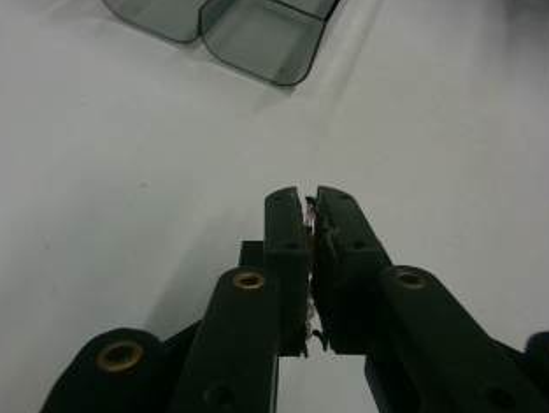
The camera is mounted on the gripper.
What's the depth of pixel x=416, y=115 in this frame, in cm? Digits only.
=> 21.5
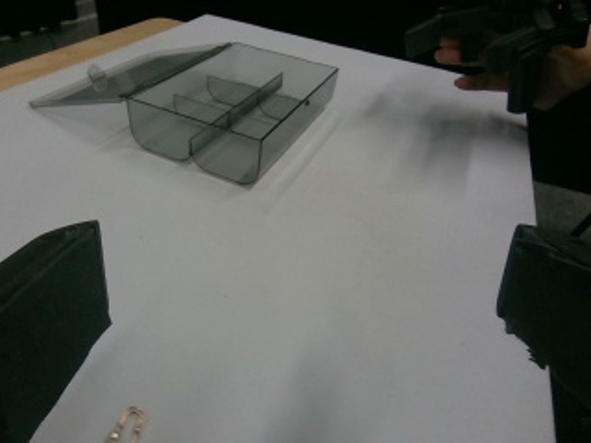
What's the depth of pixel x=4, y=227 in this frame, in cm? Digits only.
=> 24.4
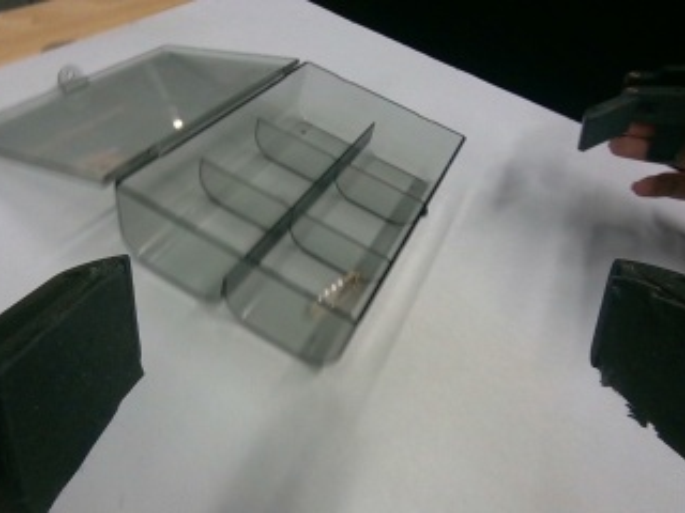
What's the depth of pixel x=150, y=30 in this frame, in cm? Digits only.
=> 38.4
